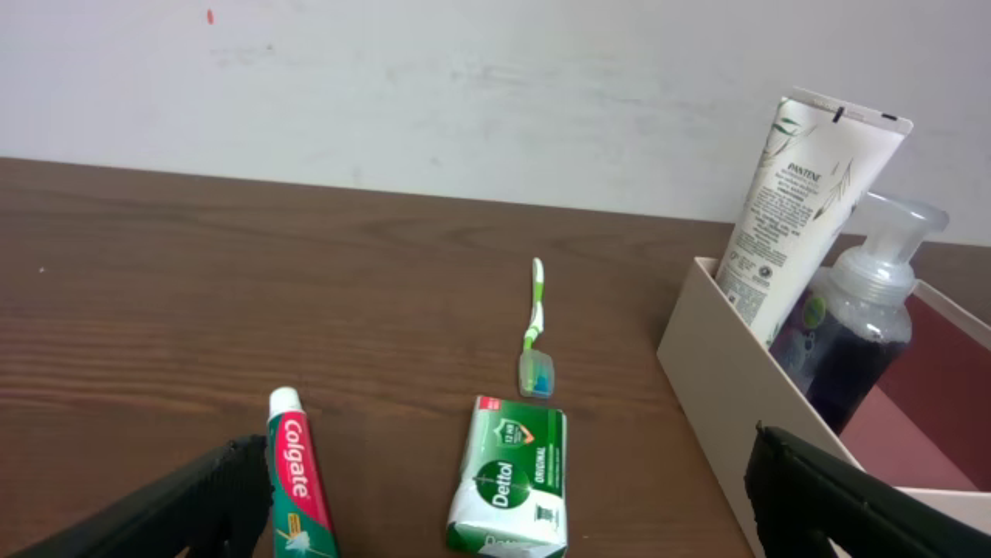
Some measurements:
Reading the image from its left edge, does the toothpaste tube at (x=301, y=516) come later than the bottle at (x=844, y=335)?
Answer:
No
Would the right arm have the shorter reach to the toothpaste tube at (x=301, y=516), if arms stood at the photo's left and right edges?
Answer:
No
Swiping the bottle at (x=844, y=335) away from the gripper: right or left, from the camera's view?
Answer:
Right
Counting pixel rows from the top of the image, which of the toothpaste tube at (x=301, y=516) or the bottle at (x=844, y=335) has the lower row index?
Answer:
The bottle
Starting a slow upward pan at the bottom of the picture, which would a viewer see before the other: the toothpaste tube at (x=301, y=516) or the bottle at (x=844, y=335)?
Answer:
The toothpaste tube
